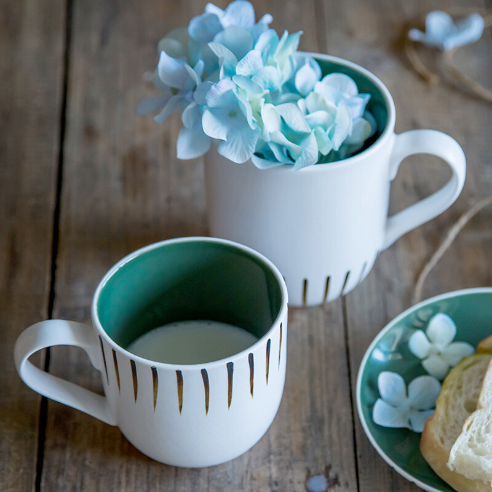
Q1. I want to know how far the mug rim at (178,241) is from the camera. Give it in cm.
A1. 48.0 cm

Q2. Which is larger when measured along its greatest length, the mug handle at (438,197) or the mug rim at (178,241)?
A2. the mug rim

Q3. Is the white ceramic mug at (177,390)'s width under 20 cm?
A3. yes

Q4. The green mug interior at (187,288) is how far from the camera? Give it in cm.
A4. 50.5 cm

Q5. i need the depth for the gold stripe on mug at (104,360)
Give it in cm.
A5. 45.0 cm

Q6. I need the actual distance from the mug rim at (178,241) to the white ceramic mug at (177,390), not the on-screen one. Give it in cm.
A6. 7.7 cm

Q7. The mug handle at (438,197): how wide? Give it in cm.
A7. 3.6 cm

